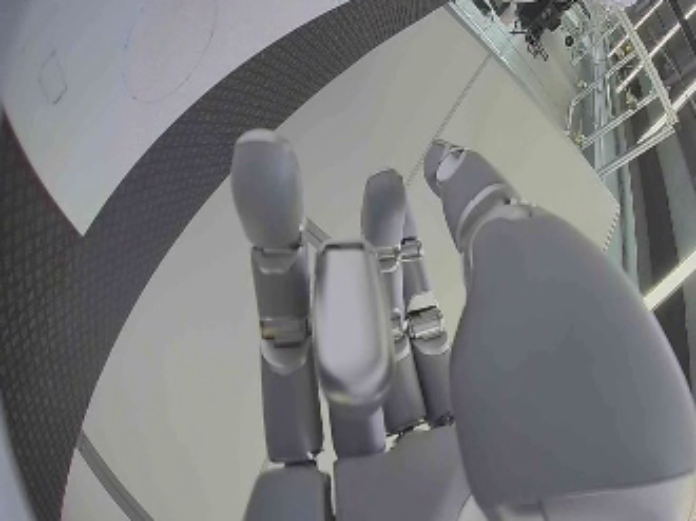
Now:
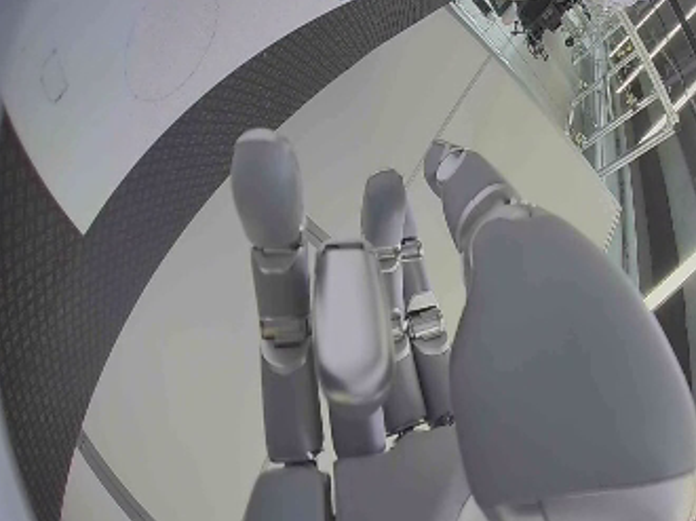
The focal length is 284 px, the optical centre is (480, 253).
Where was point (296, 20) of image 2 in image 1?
[294, 20]
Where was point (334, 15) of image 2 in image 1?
[332, 16]
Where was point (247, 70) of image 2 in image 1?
[246, 71]
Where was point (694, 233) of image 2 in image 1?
[694, 232]
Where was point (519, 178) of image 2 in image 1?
[519, 177]
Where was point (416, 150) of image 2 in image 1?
[416, 150]
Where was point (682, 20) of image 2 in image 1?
[681, 19]
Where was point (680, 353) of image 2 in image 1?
[679, 352]
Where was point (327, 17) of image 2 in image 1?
[326, 18]
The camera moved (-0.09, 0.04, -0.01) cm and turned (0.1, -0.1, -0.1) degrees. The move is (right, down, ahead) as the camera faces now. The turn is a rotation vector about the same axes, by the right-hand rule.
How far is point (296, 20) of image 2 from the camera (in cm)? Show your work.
Same point in image 1: (294, 20)
Lens distortion: too large to triangulate
Depth by eye ≈ 18.1 cm
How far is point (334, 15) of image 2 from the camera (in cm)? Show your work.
Same point in image 1: (332, 16)
Lens distortion: too large to triangulate
Depth by eye ≈ 23.5 cm
